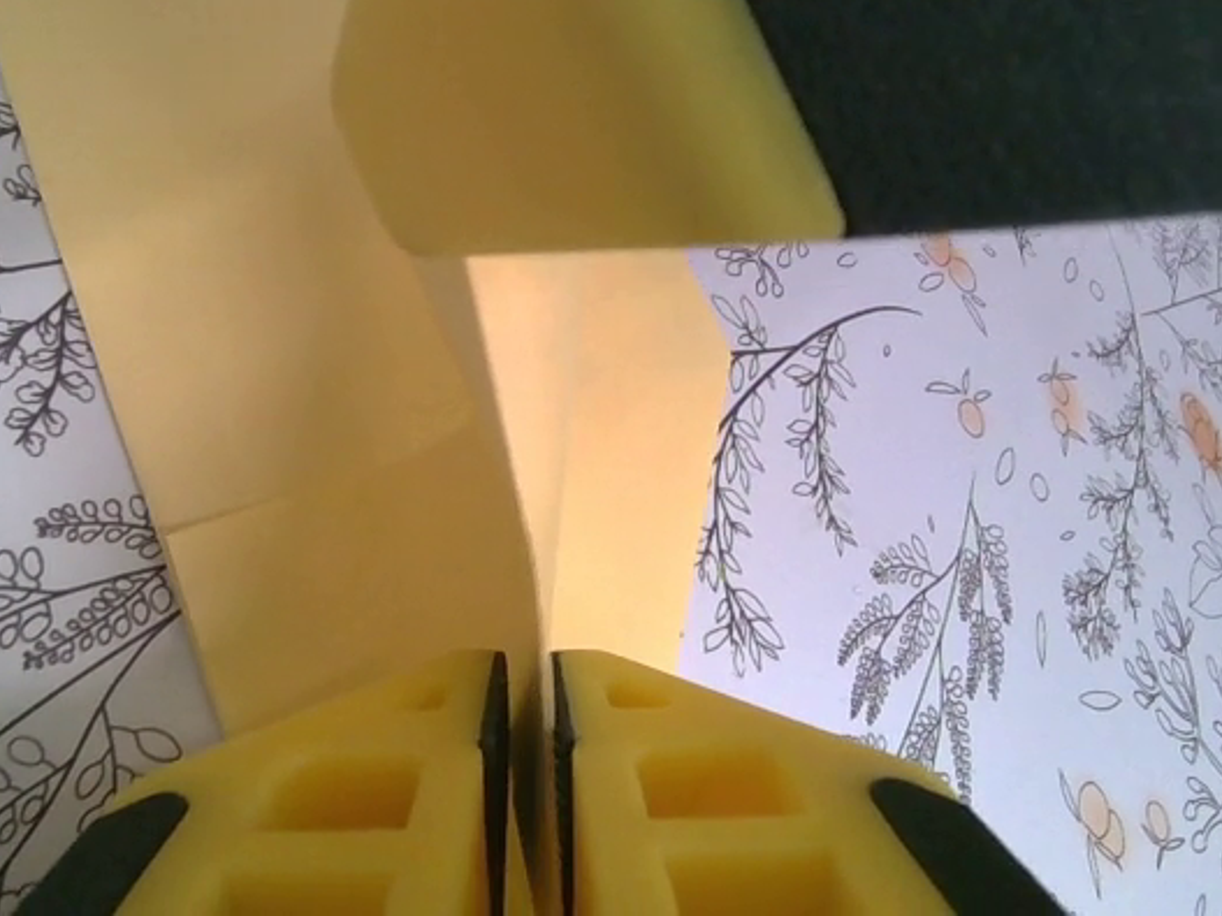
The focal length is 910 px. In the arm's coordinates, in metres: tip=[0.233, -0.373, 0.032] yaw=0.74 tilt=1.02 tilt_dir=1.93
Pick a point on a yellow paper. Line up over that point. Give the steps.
Yellow paper: at (360, 430)
Going straight down, the gripper lands at: (456, 706)
Error right in the picture: about -0.015 m
Error up in the picture: about 0.031 m
Picture right, in the arm's axes = (cos(yaw), sin(yaw)) = (cos(0.74), sin(0.74)) = (0.738, 0.674)
Picture up, in the arm's axes = (-sin(yaw), cos(yaw)) = (-0.674, 0.738)
Move = error right * picture right + error up * picture up = -0.015 * (0.738, 0.674) + 0.031 * (-0.674, 0.738) = (-0.032, 0.013) m
New position = tip + move = (0.233, -0.373) + (-0.032, 0.013) = (0.201, -0.360) m
Length of the move = sqrt((-0.032)^2 + 0.013^2) = 0.035 m
Lined up before moving (within 0.02 m)? 0.035 >= 0.02, so no
